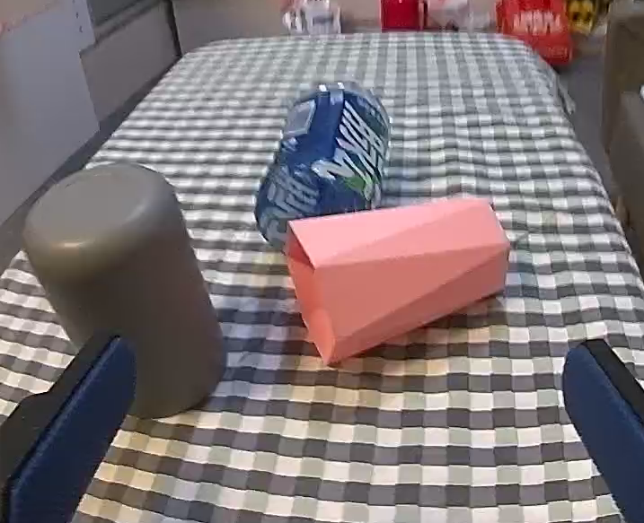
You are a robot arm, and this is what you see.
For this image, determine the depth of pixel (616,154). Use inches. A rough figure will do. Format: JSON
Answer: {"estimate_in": 36}
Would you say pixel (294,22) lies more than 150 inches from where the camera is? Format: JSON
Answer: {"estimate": false}
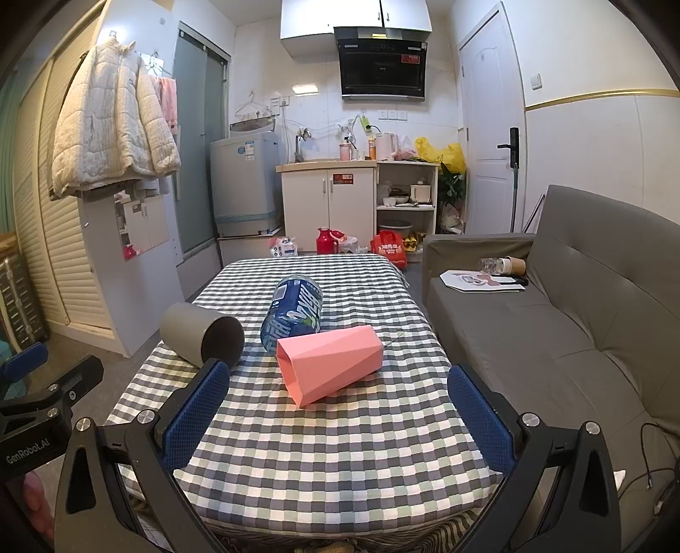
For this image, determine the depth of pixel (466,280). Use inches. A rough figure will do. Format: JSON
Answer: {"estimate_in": 37}
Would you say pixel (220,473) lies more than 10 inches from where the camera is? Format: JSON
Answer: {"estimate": false}
